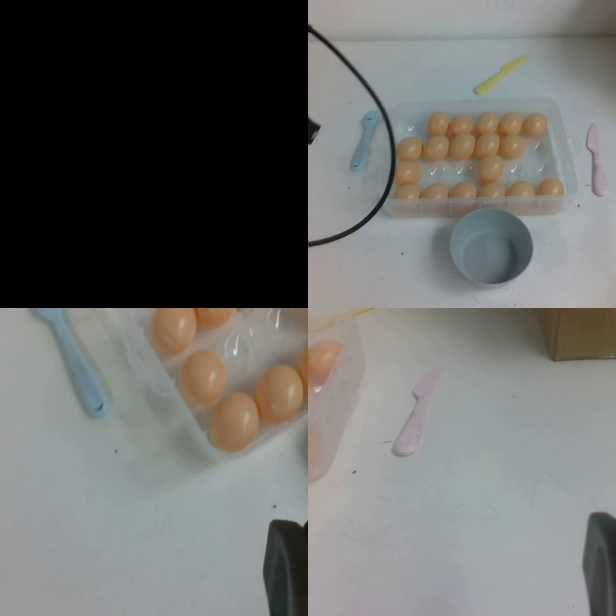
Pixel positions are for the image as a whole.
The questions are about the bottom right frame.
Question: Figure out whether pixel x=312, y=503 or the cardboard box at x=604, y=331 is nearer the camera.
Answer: Pixel x=312, y=503 sits closer.

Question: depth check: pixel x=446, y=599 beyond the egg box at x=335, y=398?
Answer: no

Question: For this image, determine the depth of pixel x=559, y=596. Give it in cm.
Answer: Close to 23 cm.

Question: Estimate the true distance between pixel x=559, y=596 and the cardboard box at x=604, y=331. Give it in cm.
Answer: Somewhere around 31 cm.

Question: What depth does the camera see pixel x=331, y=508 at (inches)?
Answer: Estimated at 12 in.

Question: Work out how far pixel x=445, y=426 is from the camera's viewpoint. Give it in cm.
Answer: It's 37 cm away.

